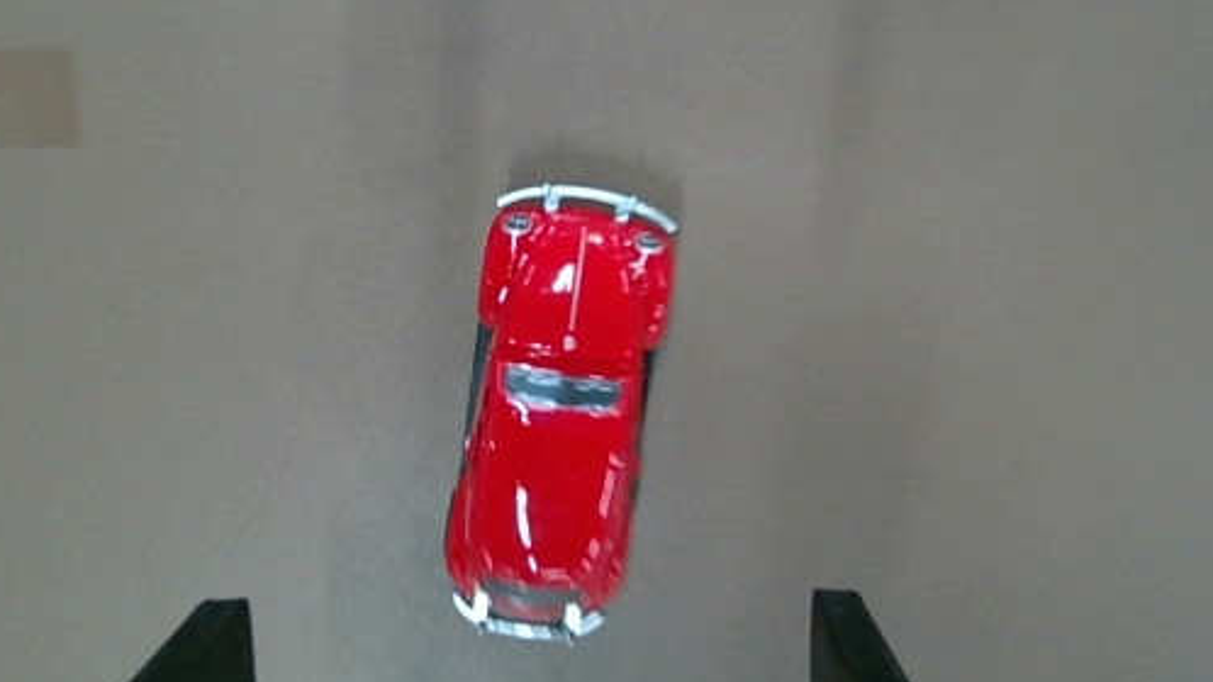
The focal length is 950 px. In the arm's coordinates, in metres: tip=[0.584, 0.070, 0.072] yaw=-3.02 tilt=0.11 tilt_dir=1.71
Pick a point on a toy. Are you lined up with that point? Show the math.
Toy: at (554, 429)
Going straight down, the gripper lands at: (551, 479)
Error right in the picture ≈ 0.000 m
Error up in the picture ≈ 0.012 m
Picture right, in the arm's axes = (cos(yaw), sin(yaw)) = (cos(-3.02), sin(-3.02)) = (-0.993, -0.121)
Picture up, in the arm's axes = (-sin(yaw), cos(yaw)) = (0.121, -0.993)
Move = error right × picture right + error up × picture up = 0.000 × (-0.993, -0.121) + 0.012 × (0.121, -0.993) = (0.001, -0.012) m
New position = tip + move = (0.584, 0.070) + (0.001, -0.012) = (0.585, 0.058) m
Distance to move = √(0.001² + (-0.012)²) = 0.012 m
Lined up (within 0.02 m)? 0.012 < 0.02, so yes
